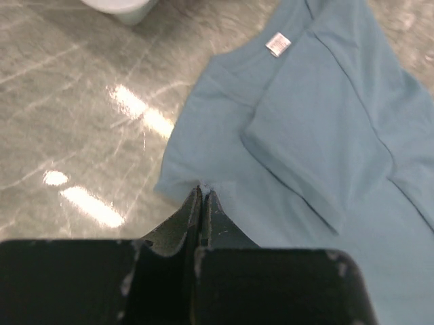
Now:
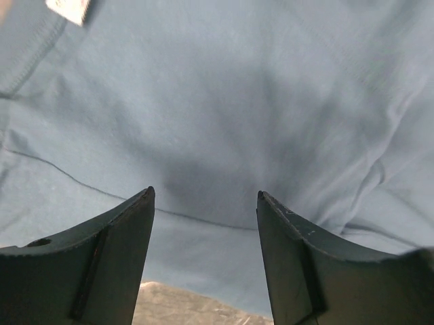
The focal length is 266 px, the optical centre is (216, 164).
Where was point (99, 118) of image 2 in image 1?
[264, 99]
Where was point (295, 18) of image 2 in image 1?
[360, 84]
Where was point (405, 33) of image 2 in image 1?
[404, 105]
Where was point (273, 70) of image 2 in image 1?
[347, 103]
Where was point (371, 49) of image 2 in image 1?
[390, 107]
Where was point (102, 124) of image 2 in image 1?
[265, 102]
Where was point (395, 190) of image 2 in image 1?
[397, 184]
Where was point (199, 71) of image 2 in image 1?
[315, 93]
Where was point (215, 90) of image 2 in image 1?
[320, 104]
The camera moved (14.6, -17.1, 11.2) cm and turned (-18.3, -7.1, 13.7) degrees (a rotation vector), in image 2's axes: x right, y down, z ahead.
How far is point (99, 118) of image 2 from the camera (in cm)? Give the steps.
Same point in image 1: (264, 99)
Lens distortion: small
Without the rotation = (264, 99) rotated by (18.3, 7.1, -13.7) degrees = (278, -22)
Parallax in x = 278 - 99 = 179 px
Pixels from centre = 278 - 216 = 62 px
Depth = (focal length * move right - pixels from centre * move ahead) / parallax = (266 * 14.6 - 62 * 11.2) / 179 = (3883.6 - 694.4) / 179 = 3189.2 / 179 = 17.8 cm
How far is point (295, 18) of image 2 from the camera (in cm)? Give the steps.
Same point in image 1: (360, 84)
Lens distortion: small
Without the rotation = (360, 84) rotated by (18.3, 7.1, -13.7) degrees = (399, -84)
Parallax in x = 399 - 295 = 104 px
Pixels from centre = 399 - 216 = 183 px
Depth = (focal length * move right - pixels from centre * move ahead) / parallax = (266 * 14.6 - 183 * 11.2) / 104 = (3883.6 - 2049.6) / 104 = 1834 / 104 = 17.6 cm
